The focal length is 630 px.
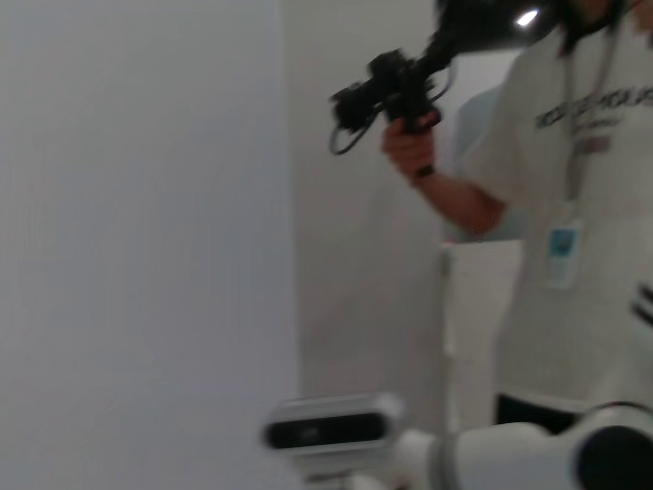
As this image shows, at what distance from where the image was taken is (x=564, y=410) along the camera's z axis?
100.6cm

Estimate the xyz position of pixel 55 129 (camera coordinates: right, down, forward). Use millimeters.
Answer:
(-324, -139, 764)

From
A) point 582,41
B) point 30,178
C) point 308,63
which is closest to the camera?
point 30,178

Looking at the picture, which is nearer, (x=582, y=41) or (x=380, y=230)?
(x=582, y=41)

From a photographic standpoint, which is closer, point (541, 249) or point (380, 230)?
point (541, 249)

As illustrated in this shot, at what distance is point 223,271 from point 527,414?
591 millimetres

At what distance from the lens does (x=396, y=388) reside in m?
1.768

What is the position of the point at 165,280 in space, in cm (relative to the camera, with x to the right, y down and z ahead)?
(-19.9, 4.4, 78.5)

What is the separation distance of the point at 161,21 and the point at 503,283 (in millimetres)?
1324

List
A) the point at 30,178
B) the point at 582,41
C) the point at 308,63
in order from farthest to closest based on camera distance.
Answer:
the point at 308,63 > the point at 582,41 > the point at 30,178

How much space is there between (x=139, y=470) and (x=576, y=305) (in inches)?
26.16

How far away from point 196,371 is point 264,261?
0.528ft

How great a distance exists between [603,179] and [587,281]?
0.153m

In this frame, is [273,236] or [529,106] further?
[529,106]

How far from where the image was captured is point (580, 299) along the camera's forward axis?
0.973 metres

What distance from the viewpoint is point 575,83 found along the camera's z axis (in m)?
0.984

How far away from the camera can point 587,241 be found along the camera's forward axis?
96.1 centimetres

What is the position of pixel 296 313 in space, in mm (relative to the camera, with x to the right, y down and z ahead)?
(-39, 89, 816)

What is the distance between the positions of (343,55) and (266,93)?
3.255ft

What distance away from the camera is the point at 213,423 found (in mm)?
799

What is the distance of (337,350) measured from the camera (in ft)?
5.729

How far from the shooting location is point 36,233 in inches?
30.08

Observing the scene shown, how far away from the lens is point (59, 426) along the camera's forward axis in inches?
30.42
